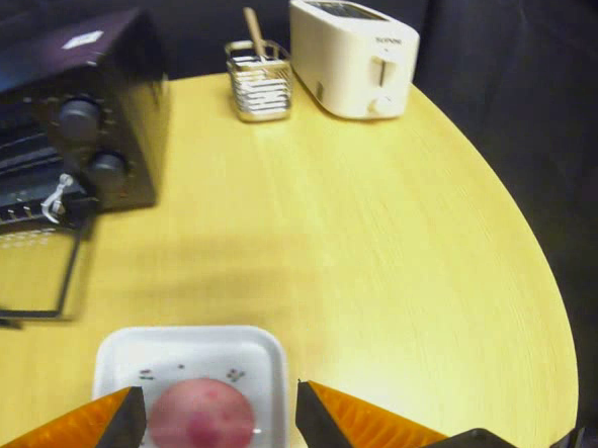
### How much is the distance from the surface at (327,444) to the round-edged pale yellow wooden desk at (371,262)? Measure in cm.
23.4cm

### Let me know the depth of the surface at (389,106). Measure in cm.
42.5cm

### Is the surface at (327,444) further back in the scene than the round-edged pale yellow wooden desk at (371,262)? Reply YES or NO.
NO

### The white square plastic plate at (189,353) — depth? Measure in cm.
24.0cm

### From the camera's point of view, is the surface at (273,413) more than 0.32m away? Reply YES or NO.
NO

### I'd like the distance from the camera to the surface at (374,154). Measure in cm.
41.0cm

